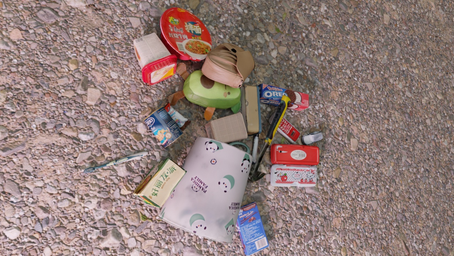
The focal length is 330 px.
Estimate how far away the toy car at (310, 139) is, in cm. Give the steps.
Endpoints: (301, 141), (322, 135)
Actual size ≈ 8.6 cm
Size in the image = √((322 − 301)² + (141 − 135)²) = 22 px
Distance from the camera = focal length × actual size / size in the image = 330 × 8.6 / 22 = 129.0 cm
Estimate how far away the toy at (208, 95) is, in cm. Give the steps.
Endpoints: (176, 71), (240, 98)
Actual size ≈ 23.2 cm
Size in the image = √((240 − 176)² + (98 − 71)²) = 69 px
Distance from the camera = focal length × actual size / size in the image = 330 × 23.2 / 69 = 111.0 cm
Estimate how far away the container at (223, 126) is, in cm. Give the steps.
Endpoints: (207, 135), (245, 124)
Actual size ≈ 13.2 cm
Size in the image = √((245 − 207)² + (135 − 124)²) = 40 px
Distance from the camera = focal length × actual size / size in the image = 330 × 13.2 / 40 = 108.9 cm
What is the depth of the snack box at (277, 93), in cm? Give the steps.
Endpoints: (259, 91), (309, 103)
Actual size ≈ 19.1 cm
Size in the image = √((309 − 259)² + (103 − 91)²) = 51 px
Distance from the camera = focal length × actual size / size in the image = 330 × 19.1 / 51 = 123.6 cm
